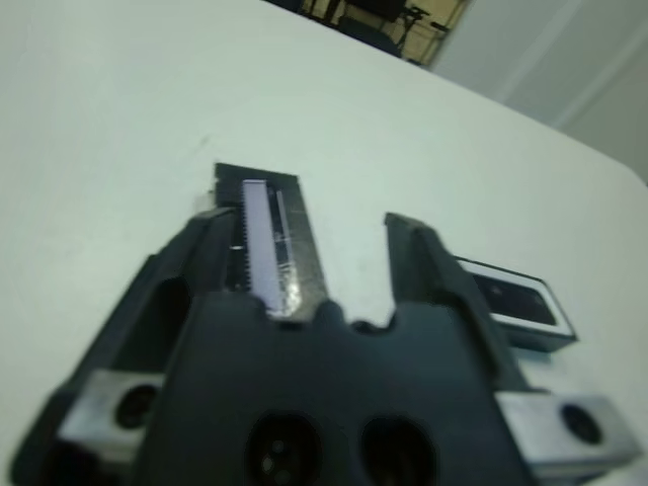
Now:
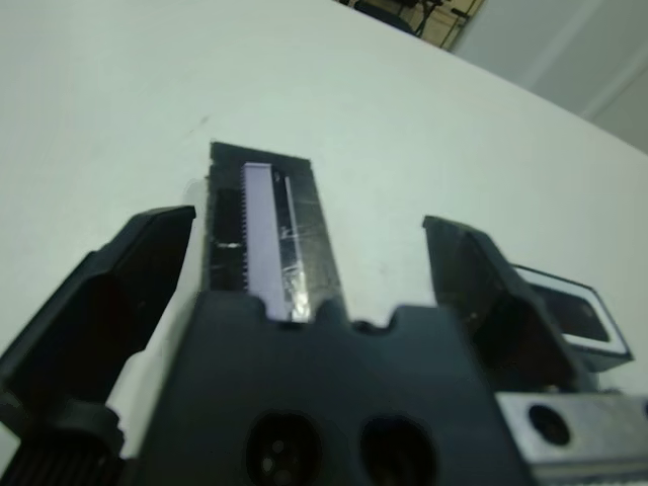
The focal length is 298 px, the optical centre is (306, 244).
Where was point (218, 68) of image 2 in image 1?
[214, 92]
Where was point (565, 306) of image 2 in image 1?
[516, 295]
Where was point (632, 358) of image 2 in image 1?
[577, 340]
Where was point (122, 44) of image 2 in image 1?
[127, 71]
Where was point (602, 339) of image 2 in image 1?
[550, 323]
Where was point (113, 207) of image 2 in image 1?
[133, 217]
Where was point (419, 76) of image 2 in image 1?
[396, 94]
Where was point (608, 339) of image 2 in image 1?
[555, 323]
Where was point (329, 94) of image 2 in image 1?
[314, 113]
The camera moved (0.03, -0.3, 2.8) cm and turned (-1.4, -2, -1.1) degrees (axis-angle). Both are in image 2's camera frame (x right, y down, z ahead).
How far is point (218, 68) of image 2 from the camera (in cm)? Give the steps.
Same point in image 1: (214, 92)
Lens distortion: small
Corrected for the turn = (214, 92) rotated by (1.4, 2, 1.1) degrees = (227, 83)
Parallax in y = 83 - 68 = 15 px
Pixels from centre = 83 - 244 = -161 px
Depth = (focal length × move down - pixels from centre × move ahead) / parallax = (298 × (-0.3) - (-161) × 2.8) / 15 = (-89.4 - (-450.8)) / 15 = 361.4 / 15 = 24.1 cm
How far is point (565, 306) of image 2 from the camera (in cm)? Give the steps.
Same point in image 1: (516, 295)
Lens distortion: small
Corrected for the turn = (516, 295) rotated by (1.4, 2, 1.1) degrees = (530, 293)
Parallax in x = 530 - 565 = -35 px
Pixels from centre = 530 - 306 = 224 px
Depth = (focal length × move right - pixels from centre × move ahead) / parallax = (298 × 0.03 - 224 × 2.8) / (-35) = (8.94 - 627.2) / (-35) = -618.26 / (-35) = 17.7 cm
